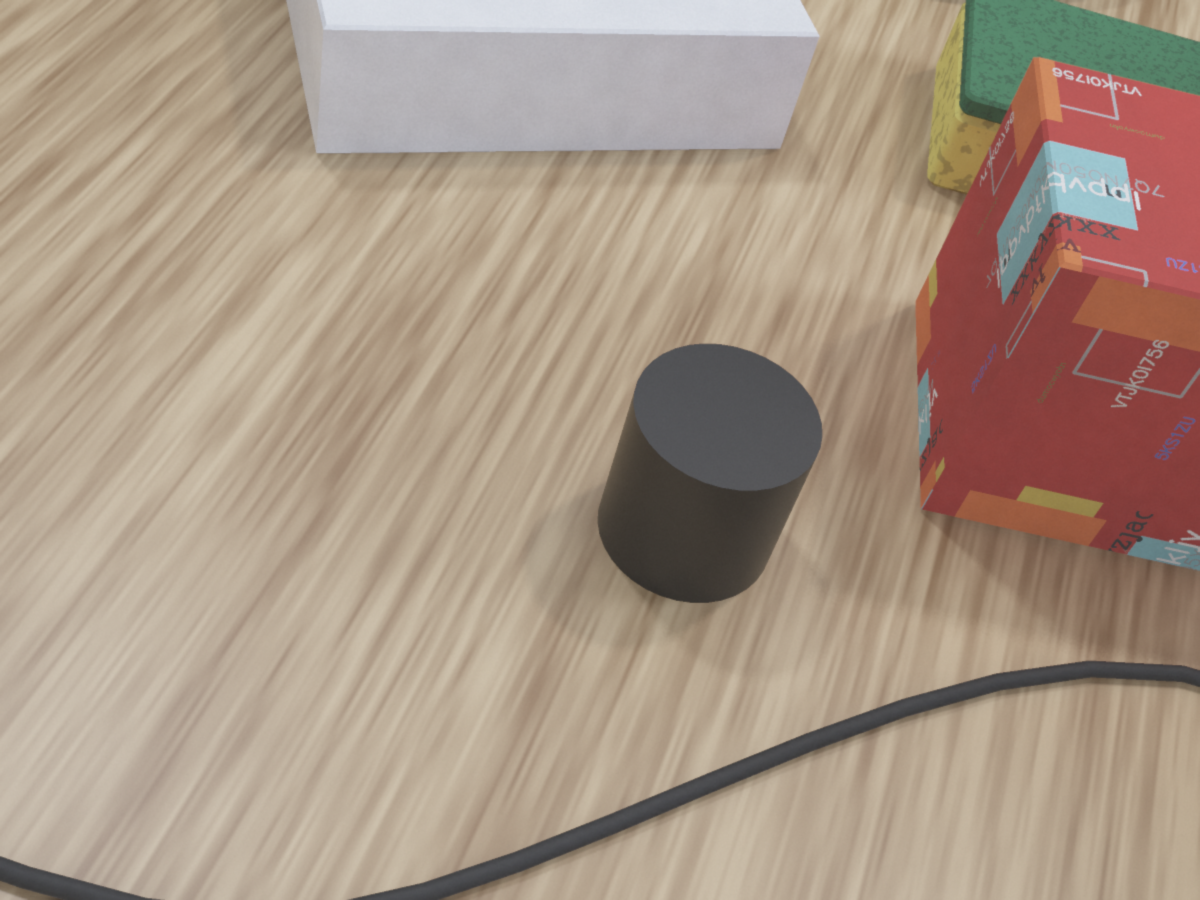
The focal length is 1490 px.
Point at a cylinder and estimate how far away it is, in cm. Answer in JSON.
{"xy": [707, 471], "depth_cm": 27.2}
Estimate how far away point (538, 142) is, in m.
0.377
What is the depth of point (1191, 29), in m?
0.483
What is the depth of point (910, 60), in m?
0.440
